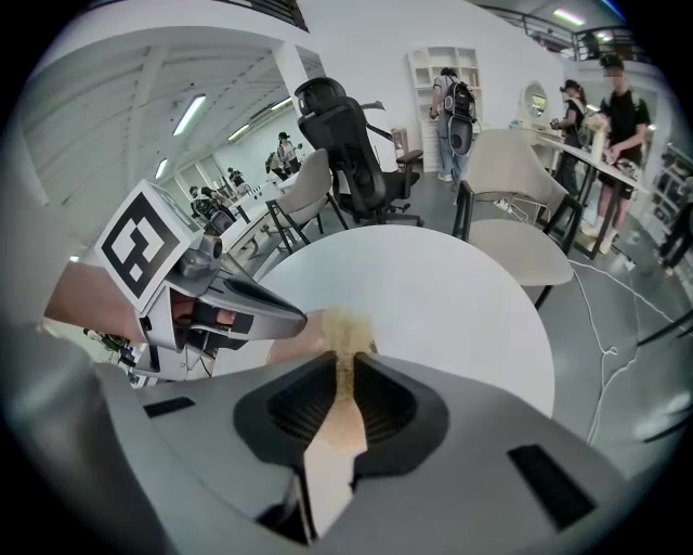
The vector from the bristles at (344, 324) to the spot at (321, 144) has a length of 109.5 centimeters.
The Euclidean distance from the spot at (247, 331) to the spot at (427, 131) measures 277.4 centimeters.
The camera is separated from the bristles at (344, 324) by 11.4 centimeters.
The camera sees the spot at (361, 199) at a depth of 96.1 centimeters.
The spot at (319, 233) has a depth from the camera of 170.3 centimeters.
